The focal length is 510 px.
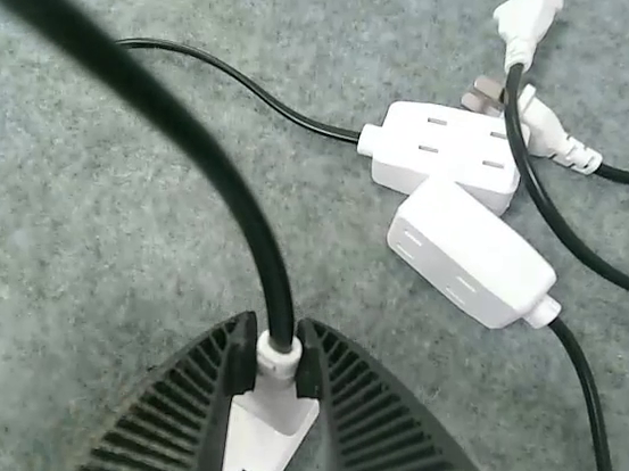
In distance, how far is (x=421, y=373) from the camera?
0.558 feet

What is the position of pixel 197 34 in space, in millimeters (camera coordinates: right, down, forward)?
(-51, -87, 226)

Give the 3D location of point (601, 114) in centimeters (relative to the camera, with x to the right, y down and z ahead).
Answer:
(11.3, -4.8, 20.4)

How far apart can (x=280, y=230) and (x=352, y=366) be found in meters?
0.090

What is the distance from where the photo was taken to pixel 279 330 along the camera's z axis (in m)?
0.116

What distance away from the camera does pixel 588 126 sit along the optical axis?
0.202 meters

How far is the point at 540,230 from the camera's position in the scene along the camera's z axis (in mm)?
187

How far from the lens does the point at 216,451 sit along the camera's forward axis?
0.304 ft

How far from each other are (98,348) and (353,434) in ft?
0.393

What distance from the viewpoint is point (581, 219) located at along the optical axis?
18.8 cm

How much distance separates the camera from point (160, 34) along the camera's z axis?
0.227 meters

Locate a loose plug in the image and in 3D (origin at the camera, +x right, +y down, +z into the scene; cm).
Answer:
(535, 8), at (8.3, -8.5, 19.6)

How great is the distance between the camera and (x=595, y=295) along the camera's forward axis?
0.178 m

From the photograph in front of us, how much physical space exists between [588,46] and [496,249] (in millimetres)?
119

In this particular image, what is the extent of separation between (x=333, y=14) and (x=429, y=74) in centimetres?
5.1

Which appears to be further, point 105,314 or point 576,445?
point 105,314

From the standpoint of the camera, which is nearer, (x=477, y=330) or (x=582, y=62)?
(x=477, y=330)

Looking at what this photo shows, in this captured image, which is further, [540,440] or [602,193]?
[602,193]

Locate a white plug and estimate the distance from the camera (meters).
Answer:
(271, 410), 0.133 meters

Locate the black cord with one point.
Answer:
(214, 160)
